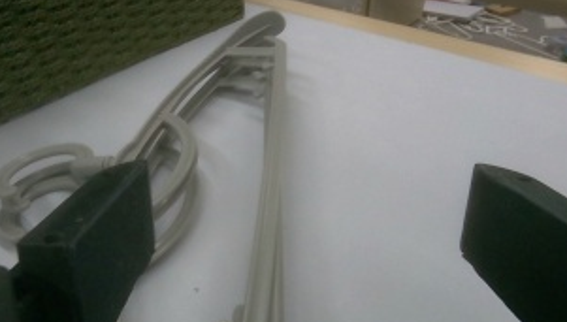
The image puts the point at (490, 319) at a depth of 8.0 inches.
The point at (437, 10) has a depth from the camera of 90.3 inches.
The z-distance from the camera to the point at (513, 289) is 3.4 inches.
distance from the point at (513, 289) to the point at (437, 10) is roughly 98.8 inches
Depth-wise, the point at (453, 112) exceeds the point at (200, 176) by 2.2 inches.
